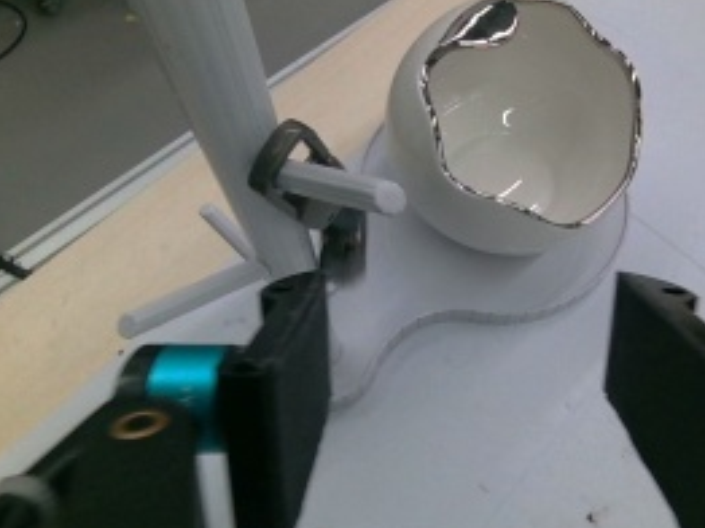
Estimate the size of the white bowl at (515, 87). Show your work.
Physical span ≈ 13.7 cm
Opposite edges: (420, 216), (599, 37)
Span in pixels = √((599 − 420)² + (216 − 37)²) = 253 px
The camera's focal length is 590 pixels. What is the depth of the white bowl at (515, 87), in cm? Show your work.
Depth = focal length × physical span ÷ span in pixels = 590 × 13.7 ÷ 253 = 31.9 cm
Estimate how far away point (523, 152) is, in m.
0.352
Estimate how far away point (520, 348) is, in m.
0.334
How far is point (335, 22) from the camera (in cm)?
129.9
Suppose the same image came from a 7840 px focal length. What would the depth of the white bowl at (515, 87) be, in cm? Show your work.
Depth = focal length × physical span ÷ span in pixels = 7840 × 13.7 ÷ 253 = 424.5 cm
